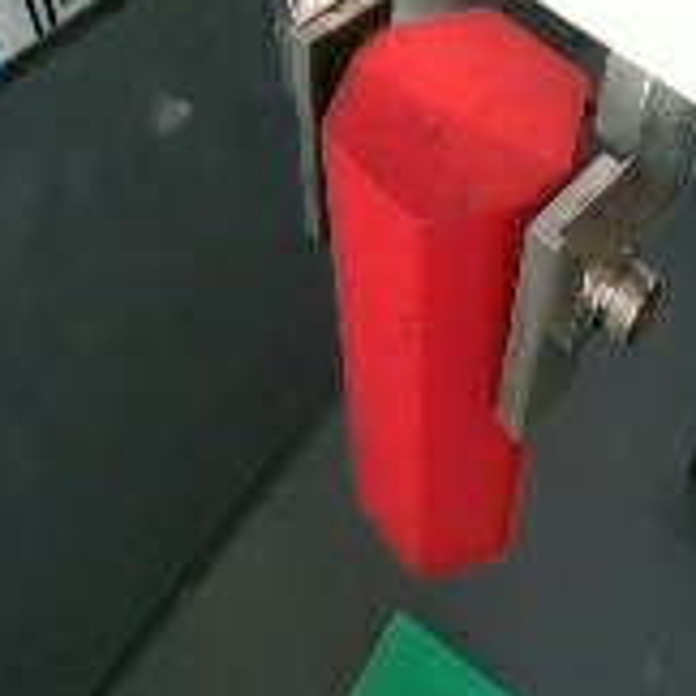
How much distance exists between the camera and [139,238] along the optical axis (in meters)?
0.388

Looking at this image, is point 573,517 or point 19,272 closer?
point 19,272

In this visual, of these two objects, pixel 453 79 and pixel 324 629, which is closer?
pixel 453 79

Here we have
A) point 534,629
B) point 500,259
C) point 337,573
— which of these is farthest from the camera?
point 337,573

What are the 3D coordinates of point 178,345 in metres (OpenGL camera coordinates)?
(-0.097, 0.000, -0.393)

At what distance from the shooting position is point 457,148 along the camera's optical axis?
120 mm

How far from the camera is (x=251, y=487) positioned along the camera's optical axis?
1.352 feet

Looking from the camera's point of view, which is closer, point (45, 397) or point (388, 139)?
point (388, 139)

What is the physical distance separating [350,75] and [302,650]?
278 mm

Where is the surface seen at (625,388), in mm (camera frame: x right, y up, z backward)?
(182, -20, -431)

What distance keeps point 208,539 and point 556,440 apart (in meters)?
0.217

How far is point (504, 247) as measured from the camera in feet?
0.378

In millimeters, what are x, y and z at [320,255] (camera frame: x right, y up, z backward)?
(-18, 45, -449)

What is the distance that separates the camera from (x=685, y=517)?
14.87 inches

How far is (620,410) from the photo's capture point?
0.422 metres

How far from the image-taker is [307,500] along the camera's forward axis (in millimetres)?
408

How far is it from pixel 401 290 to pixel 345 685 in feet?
0.870

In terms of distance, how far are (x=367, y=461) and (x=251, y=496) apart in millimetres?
259

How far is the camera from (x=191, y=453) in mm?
391

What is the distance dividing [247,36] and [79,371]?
0.188 metres

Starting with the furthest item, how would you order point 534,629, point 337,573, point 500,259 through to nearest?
1. point 337,573
2. point 534,629
3. point 500,259

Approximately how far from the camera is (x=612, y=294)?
0.341ft

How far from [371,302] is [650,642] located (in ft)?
0.947
